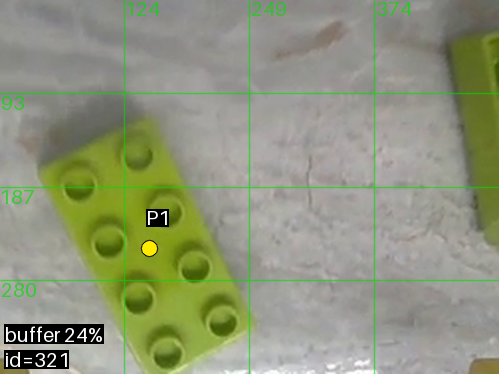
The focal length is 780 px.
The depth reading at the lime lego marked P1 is 19.7 cm.
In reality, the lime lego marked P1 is 3.1 cm wide.
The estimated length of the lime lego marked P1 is 6.3 cm.
